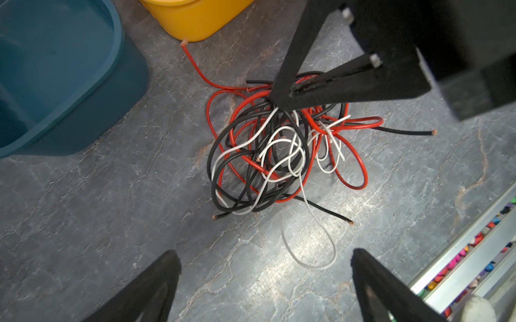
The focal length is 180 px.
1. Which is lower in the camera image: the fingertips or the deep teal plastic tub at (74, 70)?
In the camera image, the fingertips appear lower than the deep teal plastic tub at (74, 70).
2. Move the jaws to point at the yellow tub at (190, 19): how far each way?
Move the gripper 0.068 m left and 0.123 m up.
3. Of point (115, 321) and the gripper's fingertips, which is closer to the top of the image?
The gripper's fingertips are closer to the top edge than point (115, 321).
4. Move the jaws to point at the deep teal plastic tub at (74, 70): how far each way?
Move the gripper 0.214 m left and 0.078 m up.
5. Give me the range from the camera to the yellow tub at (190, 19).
0.181 m from the camera.
